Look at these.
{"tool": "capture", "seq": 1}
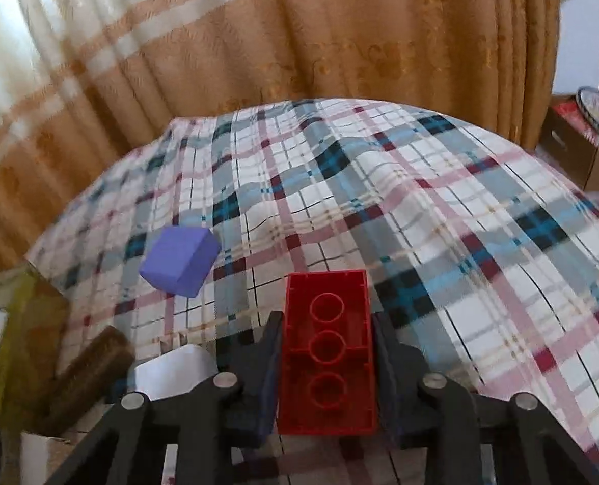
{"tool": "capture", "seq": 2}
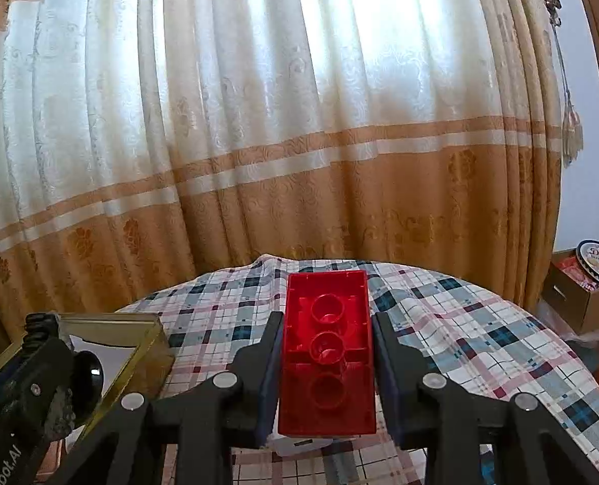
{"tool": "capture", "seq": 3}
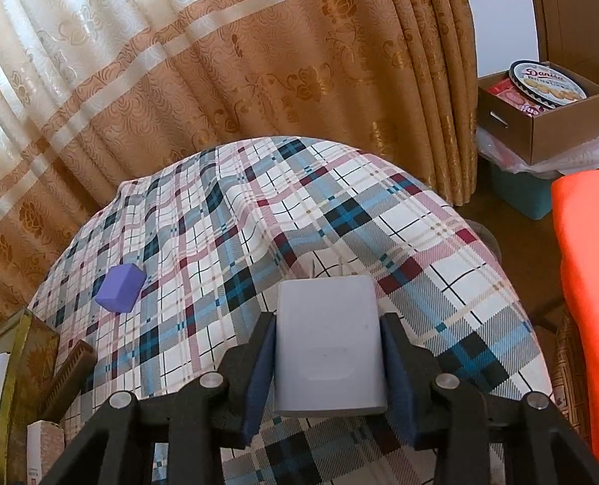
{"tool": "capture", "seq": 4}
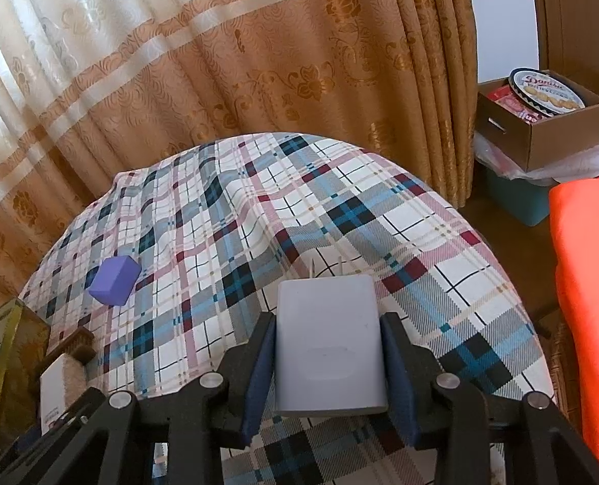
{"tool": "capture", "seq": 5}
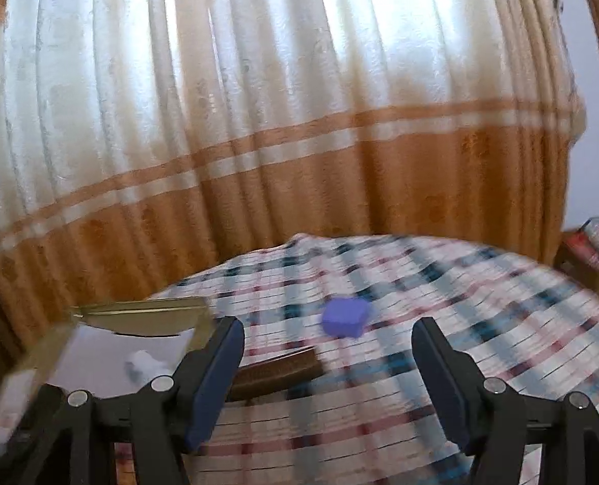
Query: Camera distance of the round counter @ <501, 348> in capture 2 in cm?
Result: 21.0 cm
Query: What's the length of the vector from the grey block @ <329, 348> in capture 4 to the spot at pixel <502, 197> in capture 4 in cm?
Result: 90.5 cm
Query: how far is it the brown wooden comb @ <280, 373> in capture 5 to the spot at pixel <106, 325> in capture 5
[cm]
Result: 22.9 cm
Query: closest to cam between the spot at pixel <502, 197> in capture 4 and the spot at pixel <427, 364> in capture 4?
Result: the spot at pixel <427, 364> in capture 4
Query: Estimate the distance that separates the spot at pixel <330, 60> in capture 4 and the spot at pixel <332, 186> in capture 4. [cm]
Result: 49.0 cm
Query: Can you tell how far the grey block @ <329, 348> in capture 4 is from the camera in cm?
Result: 10.3 cm
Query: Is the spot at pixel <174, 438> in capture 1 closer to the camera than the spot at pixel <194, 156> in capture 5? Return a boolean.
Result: true
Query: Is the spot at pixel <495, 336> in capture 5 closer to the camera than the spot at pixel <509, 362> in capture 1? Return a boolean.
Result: false
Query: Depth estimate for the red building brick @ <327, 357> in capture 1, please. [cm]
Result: 10.5 cm
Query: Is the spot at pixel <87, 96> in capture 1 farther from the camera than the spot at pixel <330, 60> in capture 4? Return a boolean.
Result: false
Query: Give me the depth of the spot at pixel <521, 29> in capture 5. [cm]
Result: 47.1 cm
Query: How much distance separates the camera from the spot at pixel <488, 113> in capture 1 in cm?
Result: 50.7 cm
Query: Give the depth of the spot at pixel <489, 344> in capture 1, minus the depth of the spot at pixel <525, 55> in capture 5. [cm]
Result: -39.4 cm
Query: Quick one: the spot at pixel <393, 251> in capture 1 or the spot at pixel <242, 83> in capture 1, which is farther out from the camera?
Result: the spot at pixel <242, 83> in capture 1
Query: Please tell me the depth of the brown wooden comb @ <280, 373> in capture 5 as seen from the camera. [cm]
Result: 22.7 cm
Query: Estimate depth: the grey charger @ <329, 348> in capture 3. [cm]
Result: 10.3 cm
